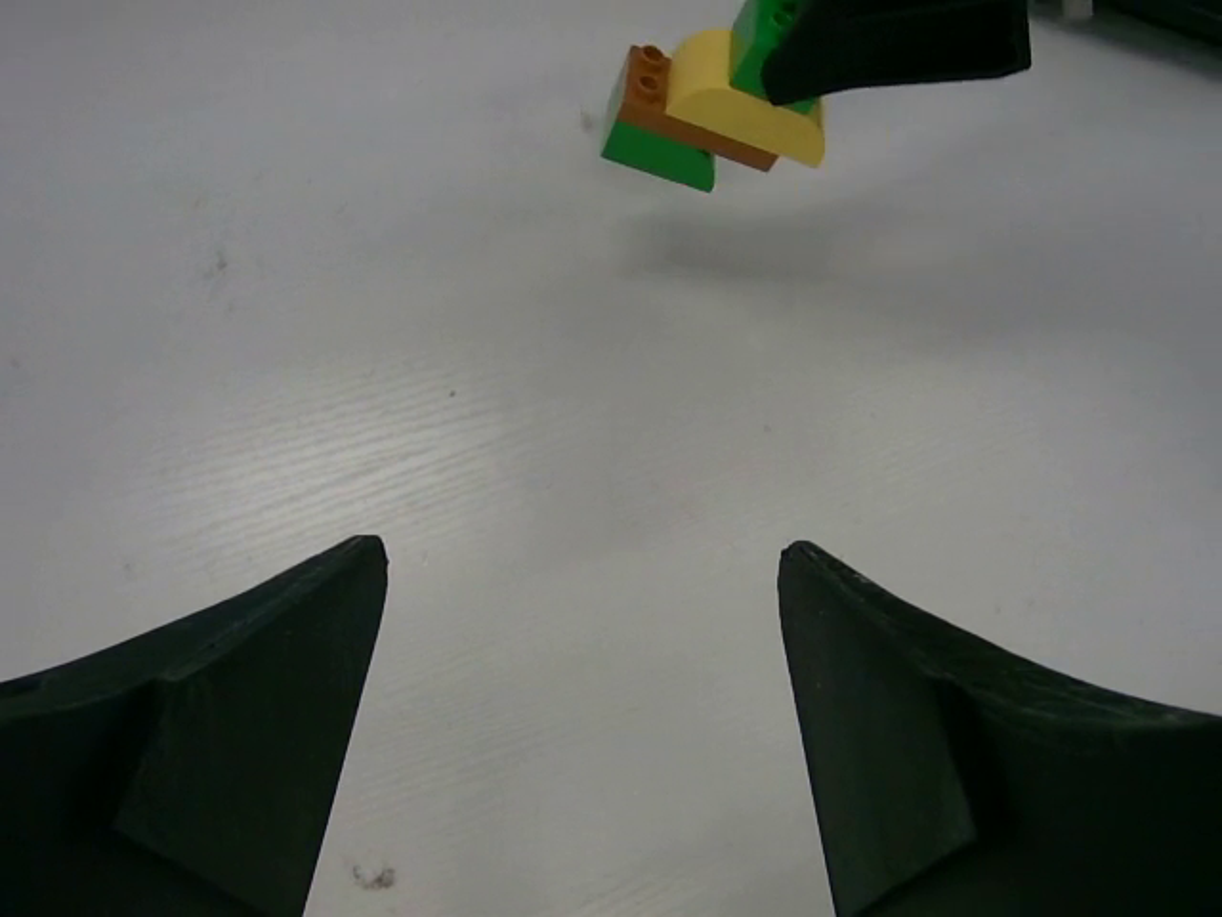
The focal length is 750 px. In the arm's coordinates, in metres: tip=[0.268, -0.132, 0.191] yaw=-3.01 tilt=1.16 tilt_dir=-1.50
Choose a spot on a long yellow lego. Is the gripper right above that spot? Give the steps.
Long yellow lego: at (701, 100)
Spot straight below the gripper: (542, 623)
Offset right in the image ≈ 0.047 m
Offset up in the image ≈ 0.172 m
Image right, in the arm's axes = (cos(yaw), sin(yaw)) = (cos(-3.01), sin(-3.01)) = (-0.991, -0.131)
Image up, in the arm's axes = (-sin(yaw), cos(yaw)) = (0.131, -0.991)
Move = offset right × image right + offset up × image up = 0.047 × (-0.991, -0.131) + 0.172 × (0.131, -0.991) = (-0.024, -0.177) m
Goal = tip + move = (0.268, -0.132) + (-0.024, -0.177) = (0.244, -0.309) m
Length of the move = √((-0.024)² + (-0.177)²) = 0.179 m
Lined up (within 0.02 m)? 0.179 ≥ 0.02, so no
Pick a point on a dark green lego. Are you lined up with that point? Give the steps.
Dark green lego: at (749, 52)
Spot straight below the gripper: (542, 623)
Offset right in the image ≈ 0.058 m
Offset up in the image ≈ 0.174 m
Image right, in the arm's axes = (cos(yaw), sin(yaw)) = (cos(-3.01), sin(-3.01)) = (-0.991, -0.131)
Image up, in the arm's axes = (-sin(yaw), cos(yaw)) = (0.131, -0.991)
Move = offset right × image right + offset up × image up = 0.058 × (-0.991, -0.131) + 0.174 × (0.131, -0.991) = (-0.035, -0.180) m
Goal = tip + move = (0.268, -0.132) + (-0.035, -0.180) = (0.233, -0.312) m
Length of the move = √((-0.035)² + (-0.180)²) = 0.183 m
Lined up (within 0.02 m)? 0.183 ≥ 0.02, so no
